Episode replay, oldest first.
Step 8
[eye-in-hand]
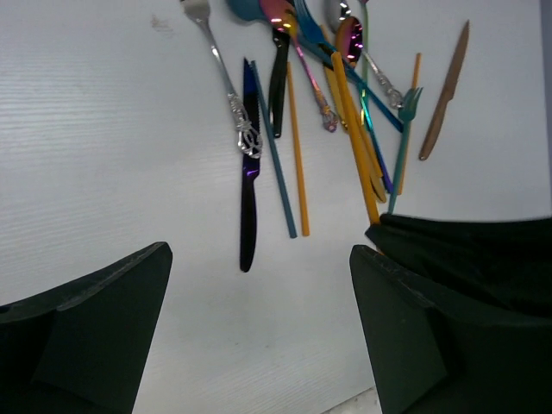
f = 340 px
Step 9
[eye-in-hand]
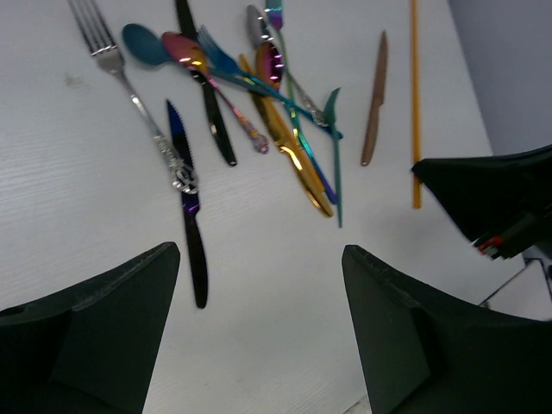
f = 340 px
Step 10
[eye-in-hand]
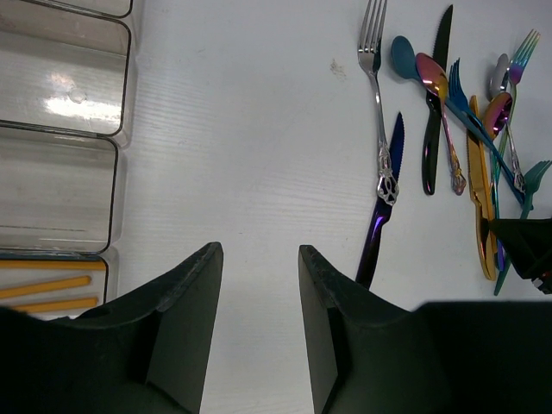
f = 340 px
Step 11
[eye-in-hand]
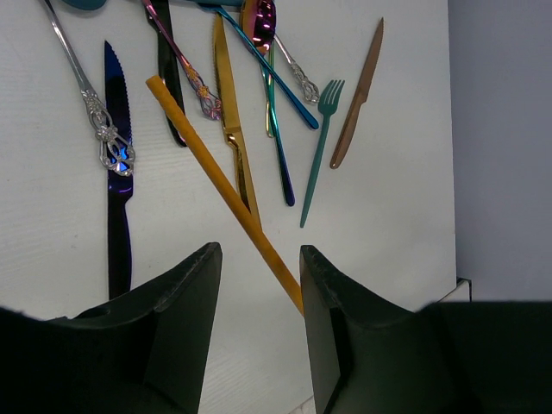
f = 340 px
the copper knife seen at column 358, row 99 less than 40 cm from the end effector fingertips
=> yes
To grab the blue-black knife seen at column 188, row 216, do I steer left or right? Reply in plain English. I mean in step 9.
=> I'm going with left.
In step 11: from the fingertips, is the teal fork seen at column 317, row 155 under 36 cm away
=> yes
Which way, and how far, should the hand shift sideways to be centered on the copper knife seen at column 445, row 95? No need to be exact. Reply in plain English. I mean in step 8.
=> Probably 24 cm to the right.
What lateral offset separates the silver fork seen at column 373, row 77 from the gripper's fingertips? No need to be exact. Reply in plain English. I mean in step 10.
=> Maybe 11 cm to the right.
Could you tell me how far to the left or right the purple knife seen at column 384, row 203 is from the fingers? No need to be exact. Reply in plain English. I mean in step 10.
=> About 12 cm to the right.
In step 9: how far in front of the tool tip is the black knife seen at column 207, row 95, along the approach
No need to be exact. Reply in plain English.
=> About 24 cm.
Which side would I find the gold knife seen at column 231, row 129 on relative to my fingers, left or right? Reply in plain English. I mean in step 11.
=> Pretty sure it's left.
